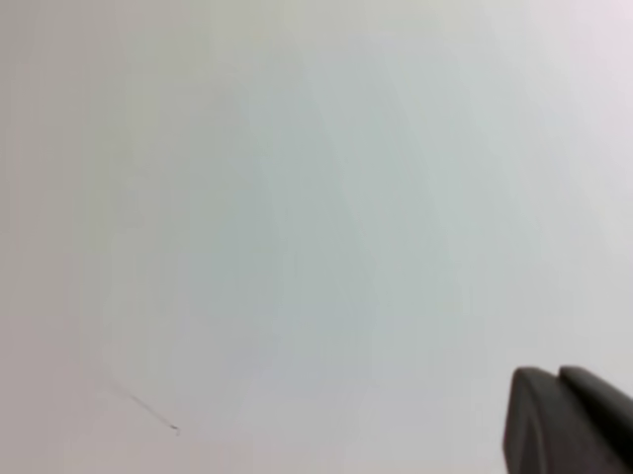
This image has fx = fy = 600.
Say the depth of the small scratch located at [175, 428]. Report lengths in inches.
22.4
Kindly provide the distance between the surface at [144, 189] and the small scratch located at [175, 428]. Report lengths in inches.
8.9
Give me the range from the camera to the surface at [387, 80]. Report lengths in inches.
21.1
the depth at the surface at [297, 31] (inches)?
20.9
